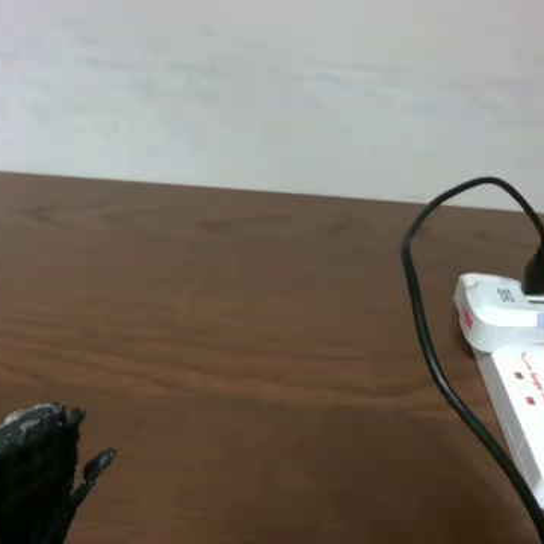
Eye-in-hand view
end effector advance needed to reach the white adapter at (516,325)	0.21 m
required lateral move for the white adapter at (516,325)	right
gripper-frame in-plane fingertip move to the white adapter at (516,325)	right 0.14 m; down 0.10 m
